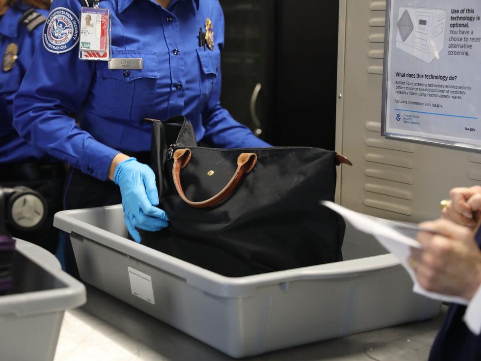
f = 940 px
How long is the metal badge pin at pixel (209,34) in reality?
Options: 0.10 m | 0.16 m | 0.07 m | 0.24 m
0.07 m
Which is farther away in this picture, the white paper document at pixel (392,243) or the black handbag at pixel (244,204)?
Options: the white paper document | the black handbag
the black handbag
Tell me how far it is between the blue latex glove at pixel (139,198) and the white paper document at pixel (392,243).
Options: 0.64 m | 0.41 m
0.64 m
